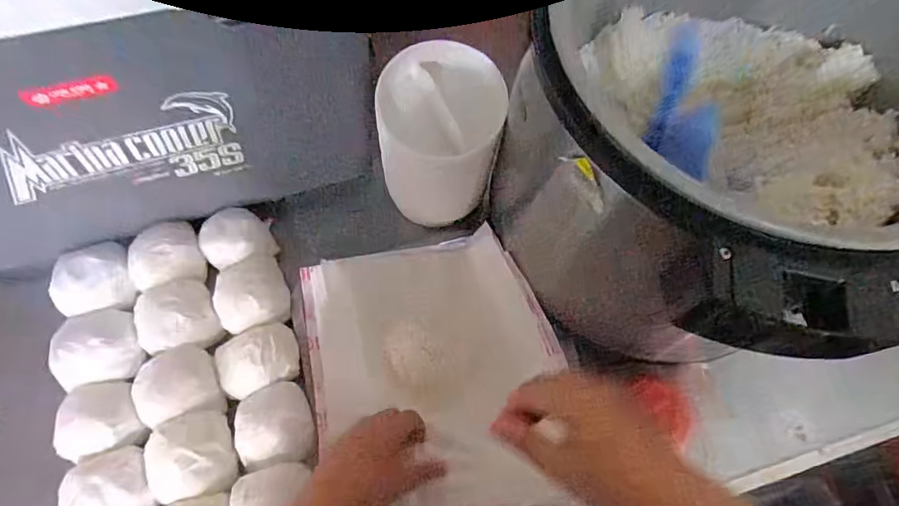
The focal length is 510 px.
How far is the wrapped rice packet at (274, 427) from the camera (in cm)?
51.1
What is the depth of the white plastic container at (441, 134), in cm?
55.0
